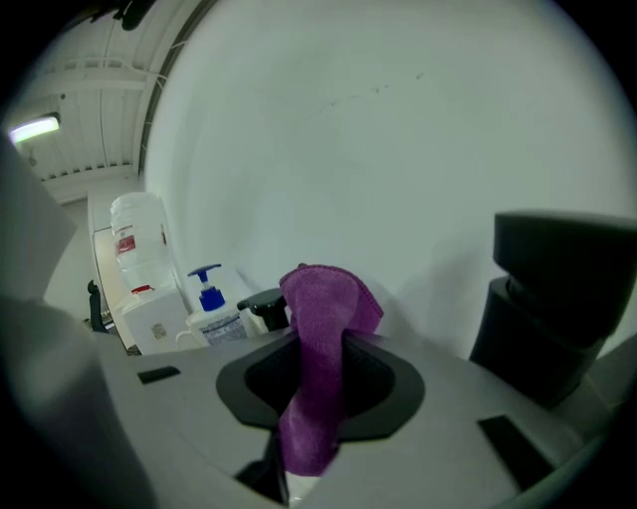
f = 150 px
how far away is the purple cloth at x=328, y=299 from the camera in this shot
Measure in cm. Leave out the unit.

9.2

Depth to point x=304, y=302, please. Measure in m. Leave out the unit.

0.092

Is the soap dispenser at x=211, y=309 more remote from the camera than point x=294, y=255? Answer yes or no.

yes

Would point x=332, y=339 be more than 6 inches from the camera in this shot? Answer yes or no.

no

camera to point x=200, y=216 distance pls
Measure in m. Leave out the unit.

0.242

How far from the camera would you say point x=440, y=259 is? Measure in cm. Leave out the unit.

8.2

